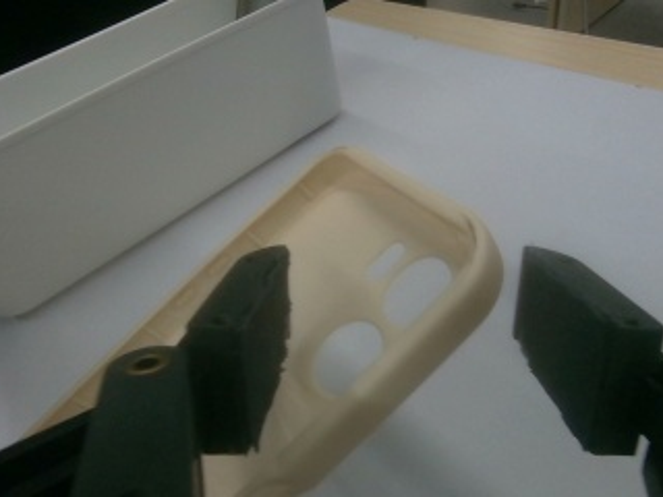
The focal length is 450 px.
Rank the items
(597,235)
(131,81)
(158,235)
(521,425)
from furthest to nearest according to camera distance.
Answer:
1. (158,235)
2. (131,81)
3. (597,235)
4. (521,425)

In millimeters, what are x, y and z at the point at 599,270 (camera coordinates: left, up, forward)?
(-125, -10, 200)

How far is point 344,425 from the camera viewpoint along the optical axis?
0.088m

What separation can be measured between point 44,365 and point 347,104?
0.260 m

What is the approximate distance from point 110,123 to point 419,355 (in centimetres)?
22.1

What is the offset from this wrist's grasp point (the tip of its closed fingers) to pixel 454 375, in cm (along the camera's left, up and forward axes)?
(-3.5, -4.7, 7.4)

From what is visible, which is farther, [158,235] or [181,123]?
[158,235]

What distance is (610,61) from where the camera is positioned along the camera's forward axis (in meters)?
0.346

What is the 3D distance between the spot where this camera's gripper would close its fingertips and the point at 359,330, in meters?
0.104

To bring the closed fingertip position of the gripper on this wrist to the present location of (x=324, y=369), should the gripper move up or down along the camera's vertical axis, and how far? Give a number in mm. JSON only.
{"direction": "down", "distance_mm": 47}

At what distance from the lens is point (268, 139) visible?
0.306 metres

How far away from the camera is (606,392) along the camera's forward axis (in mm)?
67

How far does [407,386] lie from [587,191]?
198 mm

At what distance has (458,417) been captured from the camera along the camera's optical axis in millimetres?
173

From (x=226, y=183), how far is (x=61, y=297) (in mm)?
120

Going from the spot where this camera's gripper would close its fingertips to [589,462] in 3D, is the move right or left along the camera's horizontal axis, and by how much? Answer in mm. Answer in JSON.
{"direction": "right", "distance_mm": 74}

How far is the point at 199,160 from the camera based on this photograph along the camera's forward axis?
0.934ft

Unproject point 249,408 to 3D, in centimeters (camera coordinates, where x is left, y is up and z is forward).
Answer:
(1.2, -2.5, 7.0)

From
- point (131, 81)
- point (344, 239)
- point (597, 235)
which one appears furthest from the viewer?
point (131, 81)

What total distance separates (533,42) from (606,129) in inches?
6.89

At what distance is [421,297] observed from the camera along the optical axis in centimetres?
21.4

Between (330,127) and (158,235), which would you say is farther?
(330,127)

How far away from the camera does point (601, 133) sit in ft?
0.855

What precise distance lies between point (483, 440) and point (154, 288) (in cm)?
19.4

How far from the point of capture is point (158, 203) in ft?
0.930

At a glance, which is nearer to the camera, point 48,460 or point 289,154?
point 48,460

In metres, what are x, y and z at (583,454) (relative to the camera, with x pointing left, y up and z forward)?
(-0.090, -0.074, 0.153)
